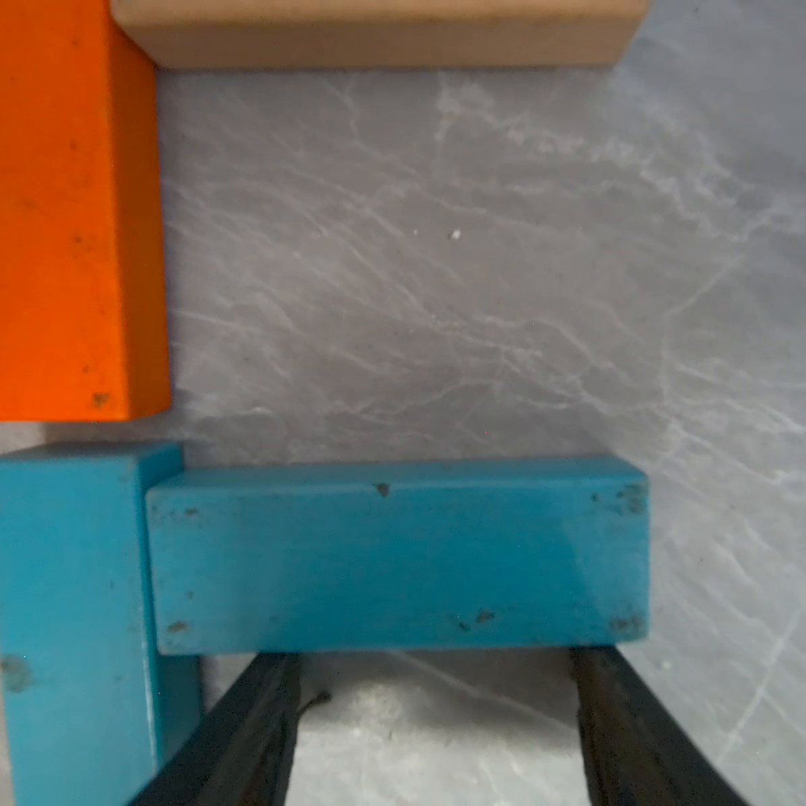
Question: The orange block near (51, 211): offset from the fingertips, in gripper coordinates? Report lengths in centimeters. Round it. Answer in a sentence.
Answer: The gripper should go 7 cm left, 8 cm up and 2 cm forward.

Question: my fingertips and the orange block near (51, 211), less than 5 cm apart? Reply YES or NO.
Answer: NO

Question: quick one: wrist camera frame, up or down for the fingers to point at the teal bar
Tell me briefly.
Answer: Up.

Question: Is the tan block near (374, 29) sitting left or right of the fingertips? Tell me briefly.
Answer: Left, as far as I can tell.

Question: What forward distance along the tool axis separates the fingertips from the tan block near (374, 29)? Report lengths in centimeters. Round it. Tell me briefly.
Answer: The tan block near (374, 29): 3 cm.

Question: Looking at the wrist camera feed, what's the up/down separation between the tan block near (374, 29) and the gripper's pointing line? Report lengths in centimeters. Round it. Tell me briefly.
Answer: Estimate: 11 cm up.

